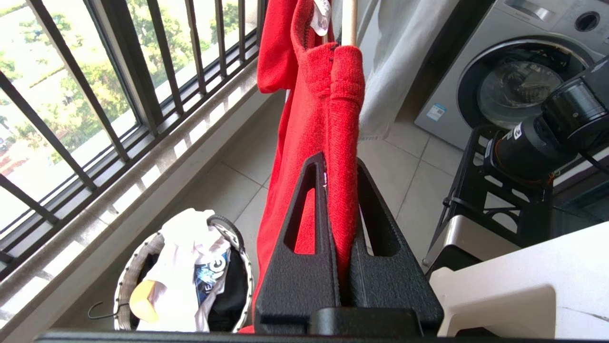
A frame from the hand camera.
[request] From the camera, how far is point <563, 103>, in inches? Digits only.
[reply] 16.2
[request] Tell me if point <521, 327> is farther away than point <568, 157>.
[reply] no
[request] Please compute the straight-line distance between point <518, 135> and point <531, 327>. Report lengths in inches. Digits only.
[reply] 12.5
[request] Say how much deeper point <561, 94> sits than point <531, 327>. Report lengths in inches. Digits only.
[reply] 5.2
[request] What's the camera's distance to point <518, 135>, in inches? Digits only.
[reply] 19.3
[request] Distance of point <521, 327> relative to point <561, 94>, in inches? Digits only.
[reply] 12.3
